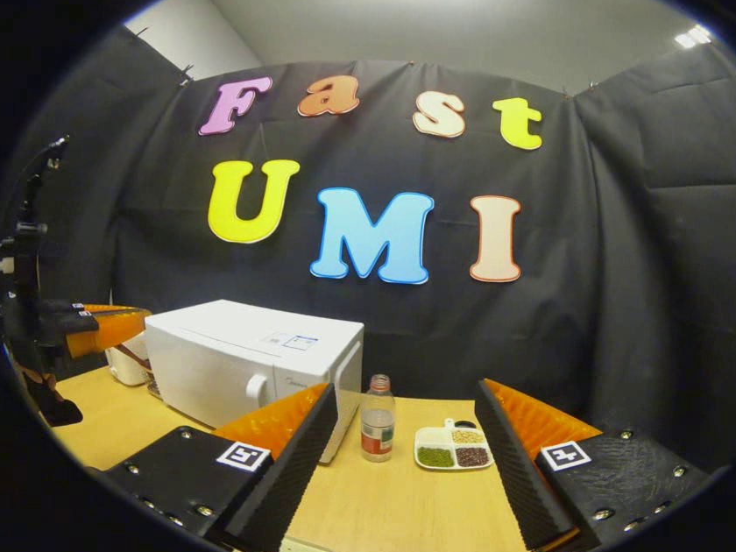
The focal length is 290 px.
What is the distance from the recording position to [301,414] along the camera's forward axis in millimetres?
109

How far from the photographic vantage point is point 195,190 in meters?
0.879

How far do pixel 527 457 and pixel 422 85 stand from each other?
1.183 m

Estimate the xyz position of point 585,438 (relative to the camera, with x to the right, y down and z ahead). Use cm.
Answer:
(7.6, 7.0, 6.3)

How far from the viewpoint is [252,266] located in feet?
2.919

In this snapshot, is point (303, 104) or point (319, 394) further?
point (303, 104)

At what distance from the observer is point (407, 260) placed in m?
0.847

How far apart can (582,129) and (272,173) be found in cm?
115.9

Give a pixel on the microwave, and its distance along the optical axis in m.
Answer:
[239,364], 0.391 m

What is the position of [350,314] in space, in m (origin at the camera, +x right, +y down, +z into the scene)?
(-0.055, 0.139, 0.874)

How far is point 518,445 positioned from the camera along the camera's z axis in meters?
0.072

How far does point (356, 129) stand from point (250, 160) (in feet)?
1.305

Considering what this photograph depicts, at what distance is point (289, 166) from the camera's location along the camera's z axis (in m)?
0.863

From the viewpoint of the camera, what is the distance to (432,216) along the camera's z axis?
83.3 centimetres

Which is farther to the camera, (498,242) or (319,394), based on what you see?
(498,242)

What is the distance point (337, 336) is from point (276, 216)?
0.538m

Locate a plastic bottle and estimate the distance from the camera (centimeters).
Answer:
(376, 430), 42.7 centimeters

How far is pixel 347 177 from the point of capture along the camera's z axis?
2.806 feet
